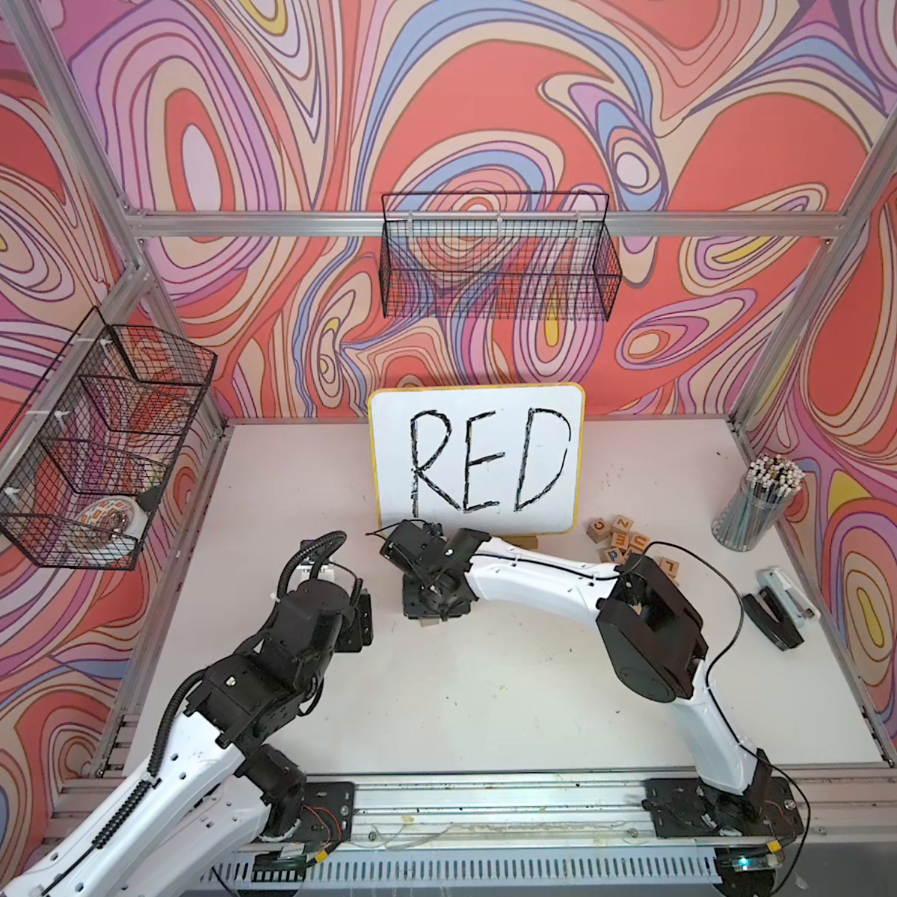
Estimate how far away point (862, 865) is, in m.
0.72
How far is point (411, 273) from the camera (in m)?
1.01
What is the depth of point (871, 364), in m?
0.87
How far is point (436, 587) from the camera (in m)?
0.68
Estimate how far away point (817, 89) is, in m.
0.79
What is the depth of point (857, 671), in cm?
92.0
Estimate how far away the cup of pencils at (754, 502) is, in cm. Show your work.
True size ≈ 20.2 cm
Endpoints: (721, 545), (788, 458)
Apparent size = √((788 − 721)² + (545 − 458)²) = 110 px
Focal length ≈ 550 px
Distance from the camera = focal length × true size / apparent size = 550 × 20.2 / 110 = 101.0 cm
